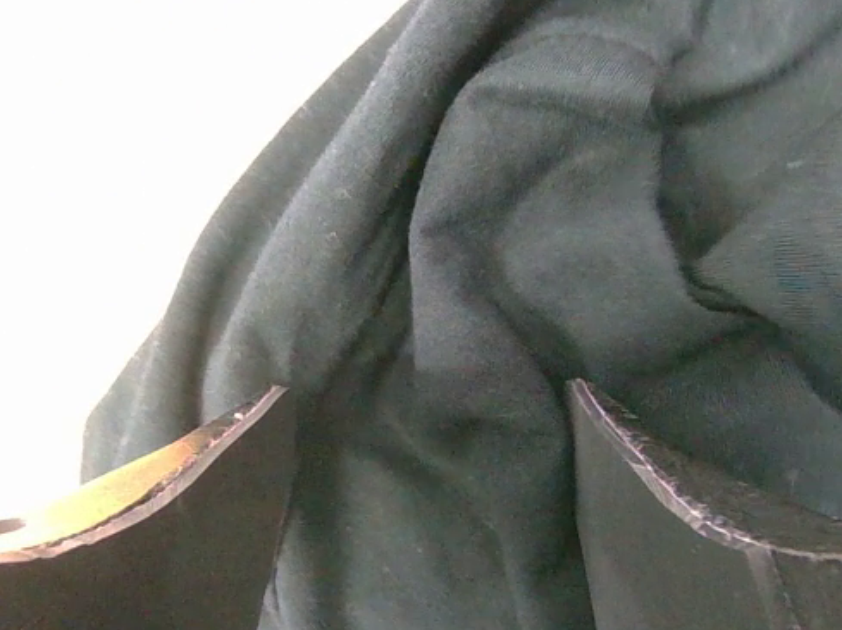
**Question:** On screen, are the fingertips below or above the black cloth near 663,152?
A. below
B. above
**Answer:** A

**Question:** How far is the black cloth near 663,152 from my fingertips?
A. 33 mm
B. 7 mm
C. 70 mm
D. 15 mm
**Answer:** C

